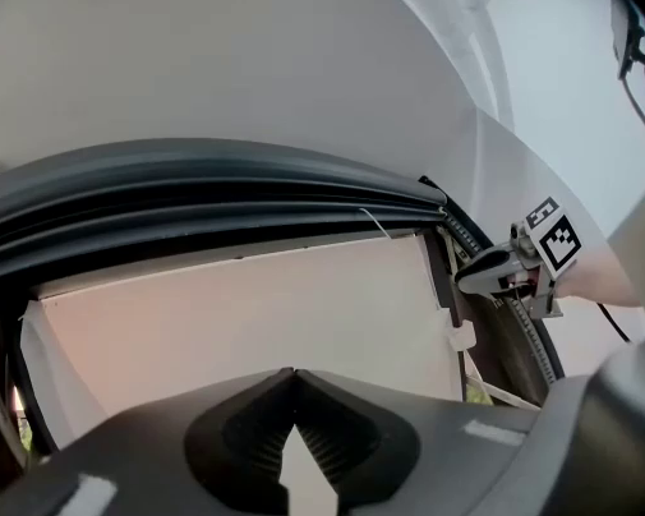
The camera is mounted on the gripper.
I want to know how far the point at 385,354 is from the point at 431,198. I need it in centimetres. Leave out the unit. 36.1
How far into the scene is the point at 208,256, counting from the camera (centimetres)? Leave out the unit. 19.1
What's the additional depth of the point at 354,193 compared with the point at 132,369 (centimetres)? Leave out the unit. 12.5
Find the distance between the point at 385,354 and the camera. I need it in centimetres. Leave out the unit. 34.4
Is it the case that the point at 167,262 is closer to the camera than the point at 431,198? Yes
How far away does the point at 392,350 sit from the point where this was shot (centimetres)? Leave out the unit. 36.0
